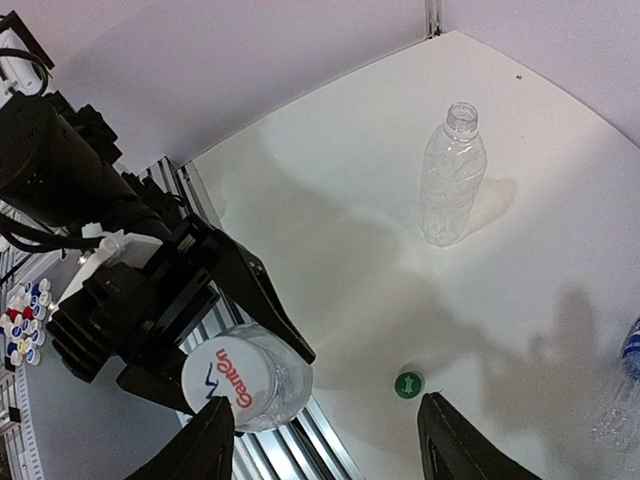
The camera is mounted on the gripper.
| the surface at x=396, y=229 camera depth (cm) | 45.3 |
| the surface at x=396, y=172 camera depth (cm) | 50.1 |
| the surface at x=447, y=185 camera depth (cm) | 31.3 |
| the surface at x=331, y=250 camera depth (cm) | 45.7 |
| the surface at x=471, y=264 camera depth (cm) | 40.4 |
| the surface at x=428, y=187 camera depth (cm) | 34.1 |
